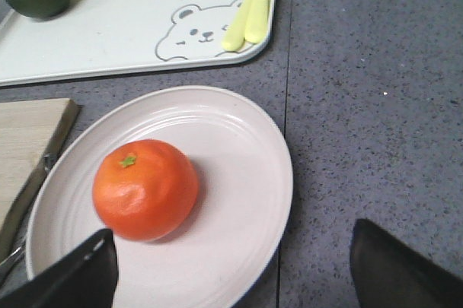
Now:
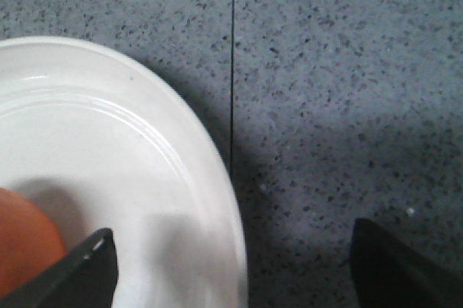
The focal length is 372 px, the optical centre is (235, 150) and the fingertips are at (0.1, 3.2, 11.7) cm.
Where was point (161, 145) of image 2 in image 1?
[248, 138]
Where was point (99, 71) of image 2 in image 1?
[217, 105]
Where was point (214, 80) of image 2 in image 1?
[276, 111]
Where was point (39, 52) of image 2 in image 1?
[184, 93]
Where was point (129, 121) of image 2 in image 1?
[230, 129]
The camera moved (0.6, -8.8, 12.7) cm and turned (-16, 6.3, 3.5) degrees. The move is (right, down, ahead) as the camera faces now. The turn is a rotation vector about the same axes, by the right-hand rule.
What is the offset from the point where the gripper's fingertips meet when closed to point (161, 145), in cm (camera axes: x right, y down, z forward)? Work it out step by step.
Same point in image 1: (248, 138)
Lens distortion: small
With the camera's turn undone = (248, 138) rotated by (16, -6.3, -3.5) degrees = (202, 30)
Disparity in y = 30 - 145 = -115 px
Pixels from centre = 30 - 150 = -120 px
Depth = (focal length * move down - pixels from centre * move ahead) / disparity = (372 * (-8.8) - (-120) * 12.7) / (-115) = (-3273.6 - (-1524)) / (-115) = -1749.6 / (-115) = 15.2 cm
Right of the camera = (x - centre x) * depth / focal length = (161 - 235) * 15.2 / 372 = -3.0 cm
Down from the camera = (y - centre y) * depth / focal length = (145 - 150) * 15.2 / 372 = -0.2 cm
Offset = (right, down, depth) - fingertips = (-3.0, -0.2, 15.2) - (0.1, 3.2, 11.7) = (-3.1, -3.4, 3.5) cm
Between the fingers? no
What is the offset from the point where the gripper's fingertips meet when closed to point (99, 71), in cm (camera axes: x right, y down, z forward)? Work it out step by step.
Same point in image 1: (217, 105)
Lens distortion: small
With the camera's turn undone = (217, 105) rotated by (16, -6.3, -3.5) degrees = (166, -6)
Disparity in y = -6 - 71 = -77 px
Pixels from centre = -6 - 150 = -156 px
Depth = (focal length * move down - pixels from centre * move ahead) / disparity = (372 * (-8.8) - (-156) * 12.7) / (-77) = (-3273.6 - (-1981.2)) / (-77) = -1292.4 / (-77) = 16.8 cm
Right of the camera = (x - centre x) * depth / focal length = (99 - 235) * 16.8 / 372 = -6.1 cm
Down from the camera = (y - centre y) * depth / focal length = (71 - 150) * 16.8 / 372 = -3.6 cm
Offset = (right, down, depth) - fingertips = (-6.1, -3.6, 16.8) - (0.1, 3.2, 11.7) = (-6.2, -6.8, 5.1) cm
Between the fingers? no
